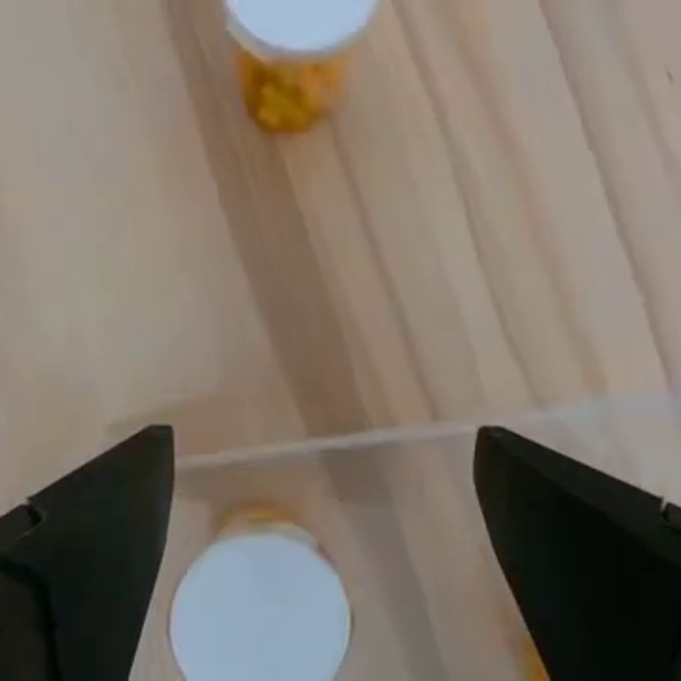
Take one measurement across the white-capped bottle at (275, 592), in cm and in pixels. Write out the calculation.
True size ~ 4.2 cm
Edges: (176, 592), (345, 592)
Size in the image = 345 - 176 = 169 px
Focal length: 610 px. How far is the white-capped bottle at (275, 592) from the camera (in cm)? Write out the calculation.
Distance from the camera = focal length * true size / size in the image = 610 * 4.2 / 169 = 15.2 cm
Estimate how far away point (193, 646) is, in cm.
15.1
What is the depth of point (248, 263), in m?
0.23
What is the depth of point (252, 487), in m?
0.23
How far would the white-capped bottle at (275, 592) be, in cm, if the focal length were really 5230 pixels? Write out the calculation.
Distance from the camera = focal length * true size / size in the image = 5230 * 4.2 / 169 = 130.0 cm
